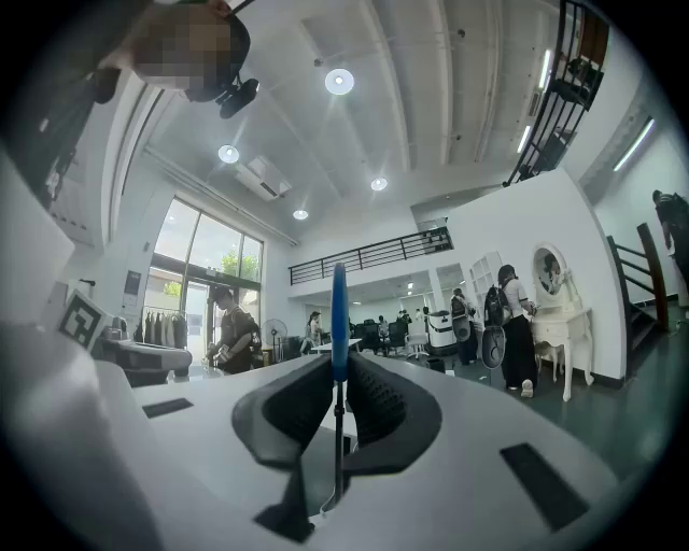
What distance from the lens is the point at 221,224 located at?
423.7 centimetres

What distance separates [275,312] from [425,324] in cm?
474.6

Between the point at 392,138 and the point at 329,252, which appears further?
the point at 329,252

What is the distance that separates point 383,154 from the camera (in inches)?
180.33

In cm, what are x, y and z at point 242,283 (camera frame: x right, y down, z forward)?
(-312.0, 34.6, 467.5)

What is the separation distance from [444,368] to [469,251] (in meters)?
3.610

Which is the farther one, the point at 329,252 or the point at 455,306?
the point at 329,252

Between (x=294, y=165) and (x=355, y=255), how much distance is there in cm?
361.4

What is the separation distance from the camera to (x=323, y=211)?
658.6 centimetres

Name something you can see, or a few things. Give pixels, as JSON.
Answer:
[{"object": "scissors", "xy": [338, 316]}]

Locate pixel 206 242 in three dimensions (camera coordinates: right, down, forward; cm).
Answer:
(-376.6, -83.3, 372.6)

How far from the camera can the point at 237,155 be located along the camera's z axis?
2.924 m

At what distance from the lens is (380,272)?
4972 mm

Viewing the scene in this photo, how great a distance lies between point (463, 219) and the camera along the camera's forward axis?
3.179m

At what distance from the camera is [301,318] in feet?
21.552

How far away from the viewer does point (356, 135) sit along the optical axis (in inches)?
152.64

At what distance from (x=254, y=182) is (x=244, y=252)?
2.267 meters
